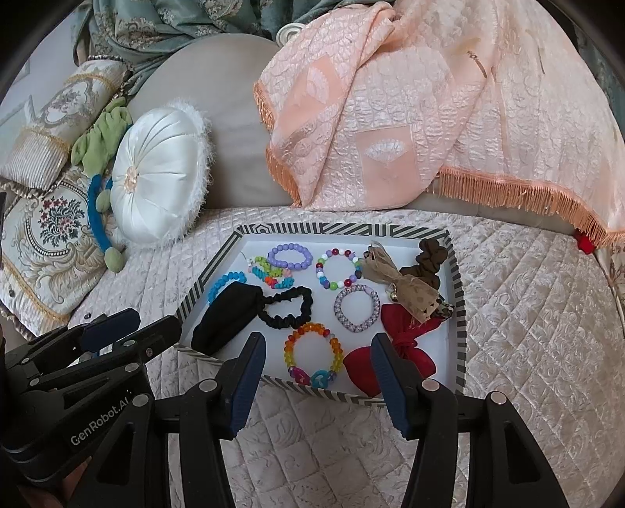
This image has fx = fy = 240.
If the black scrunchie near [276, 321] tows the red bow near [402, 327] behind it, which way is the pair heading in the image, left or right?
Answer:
Left.
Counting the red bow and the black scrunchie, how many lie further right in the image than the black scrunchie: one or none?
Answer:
One.
